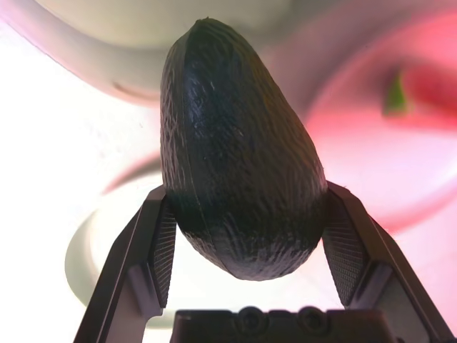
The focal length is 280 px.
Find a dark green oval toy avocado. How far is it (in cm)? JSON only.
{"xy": [245, 182], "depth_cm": 8.6}
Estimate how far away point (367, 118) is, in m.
0.216
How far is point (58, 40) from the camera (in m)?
0.162
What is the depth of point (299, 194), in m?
0.092
